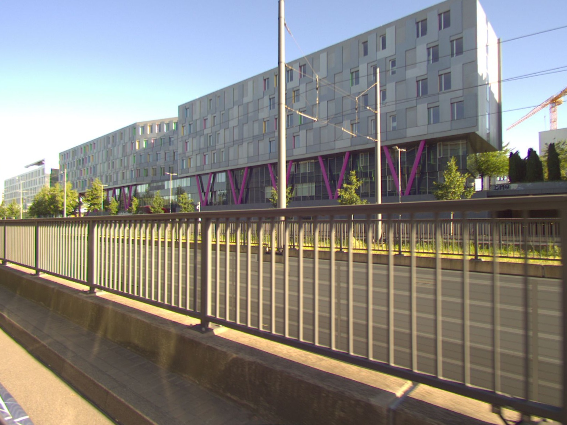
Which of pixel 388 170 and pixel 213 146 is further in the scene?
pixel 213 146

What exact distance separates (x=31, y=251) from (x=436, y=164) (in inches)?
1849

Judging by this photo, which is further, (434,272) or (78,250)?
(434,272)

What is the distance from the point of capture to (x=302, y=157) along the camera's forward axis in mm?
57128

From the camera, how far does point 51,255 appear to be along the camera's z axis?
18.4 ft

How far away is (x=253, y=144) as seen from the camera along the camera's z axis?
64.5 meters

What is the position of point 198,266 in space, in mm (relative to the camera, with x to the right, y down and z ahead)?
(-3829, 2378, 15871)

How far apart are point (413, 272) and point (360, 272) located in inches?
63.6

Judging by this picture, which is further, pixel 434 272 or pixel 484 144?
pixel 484 144

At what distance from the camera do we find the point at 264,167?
6331 centimetres

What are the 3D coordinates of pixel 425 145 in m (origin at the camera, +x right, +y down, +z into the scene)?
(18.60, -8.50, 46.83)

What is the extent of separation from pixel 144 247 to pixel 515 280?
16788mm

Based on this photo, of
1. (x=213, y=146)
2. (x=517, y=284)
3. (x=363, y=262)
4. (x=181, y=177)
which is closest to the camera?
(x=517, y=284)

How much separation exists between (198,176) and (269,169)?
2006 centimetres

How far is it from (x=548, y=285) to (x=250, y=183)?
6043cm

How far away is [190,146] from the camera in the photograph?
7754cm

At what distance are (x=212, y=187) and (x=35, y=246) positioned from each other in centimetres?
6865

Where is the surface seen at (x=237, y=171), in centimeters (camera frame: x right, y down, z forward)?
(-892, -767, 6834)

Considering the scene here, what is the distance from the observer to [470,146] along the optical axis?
159ft

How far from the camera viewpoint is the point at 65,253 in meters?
5.14

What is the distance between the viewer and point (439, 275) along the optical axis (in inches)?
362

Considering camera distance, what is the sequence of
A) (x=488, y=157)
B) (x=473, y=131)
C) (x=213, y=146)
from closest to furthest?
(x=473, y=131) → (x=488, y=157) → (x=213, y=146)

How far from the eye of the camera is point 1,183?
46.5 meters
